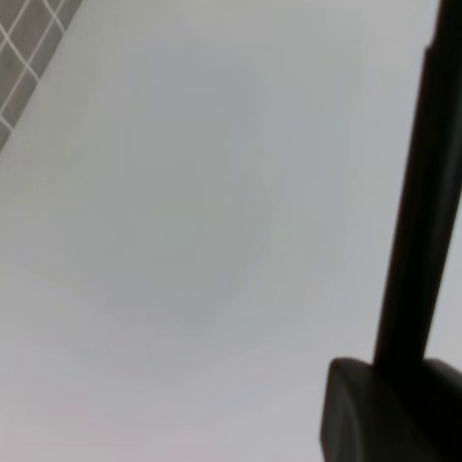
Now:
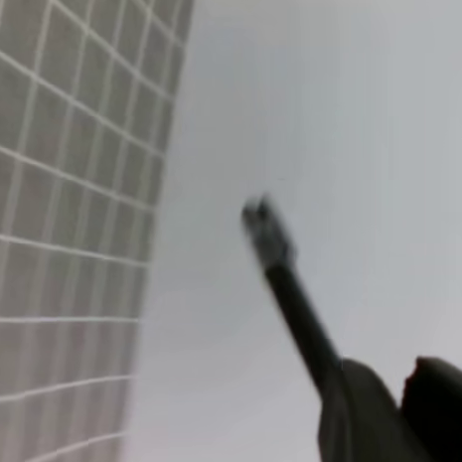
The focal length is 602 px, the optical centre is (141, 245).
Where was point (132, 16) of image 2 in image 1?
out of view
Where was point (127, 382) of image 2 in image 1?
out of view
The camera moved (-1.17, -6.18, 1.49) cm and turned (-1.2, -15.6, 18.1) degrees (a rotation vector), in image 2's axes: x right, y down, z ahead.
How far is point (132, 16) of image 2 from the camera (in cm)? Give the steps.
Match in image 1: out of view, so can't triangulate
Depth ≈ 43.2 cm
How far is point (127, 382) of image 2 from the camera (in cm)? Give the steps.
Match in image 1: out of view, so can't triangulate
Depth ≈ 51.9 cm
